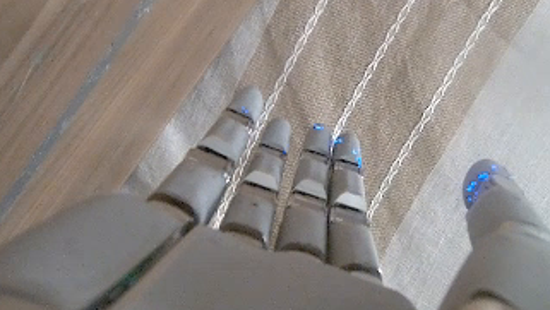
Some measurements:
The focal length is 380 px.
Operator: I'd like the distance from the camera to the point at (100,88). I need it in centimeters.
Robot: 33.8
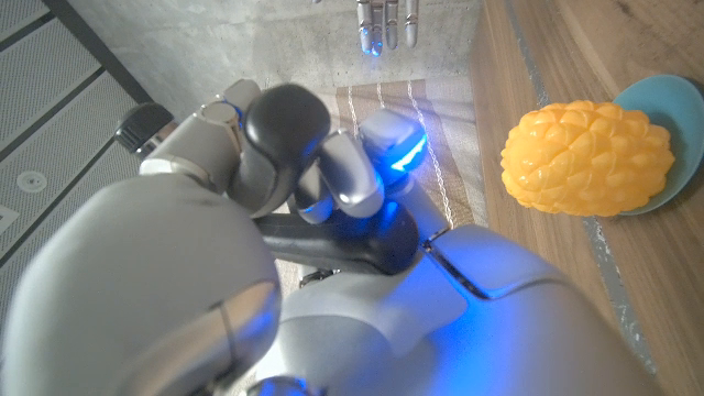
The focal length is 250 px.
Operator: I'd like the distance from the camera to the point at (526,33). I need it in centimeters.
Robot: 43.5
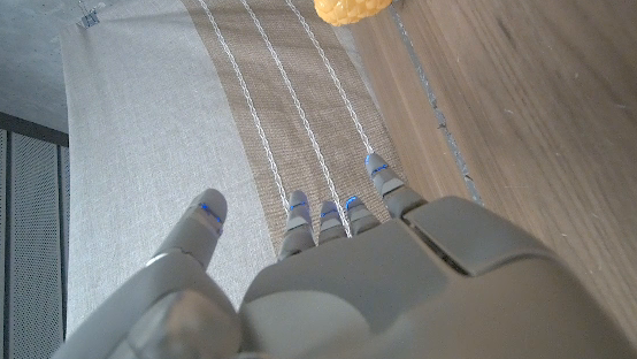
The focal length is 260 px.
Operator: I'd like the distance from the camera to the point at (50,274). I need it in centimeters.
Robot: 114.5
